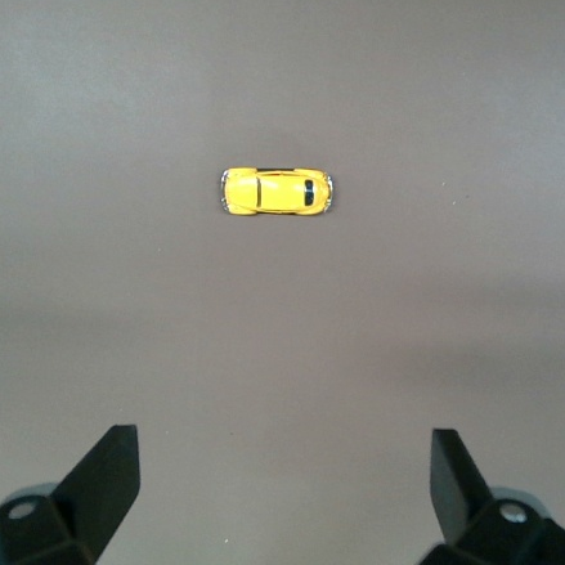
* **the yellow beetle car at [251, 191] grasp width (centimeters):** 4.4
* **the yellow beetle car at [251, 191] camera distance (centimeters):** 50.1
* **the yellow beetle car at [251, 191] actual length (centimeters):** 11.3
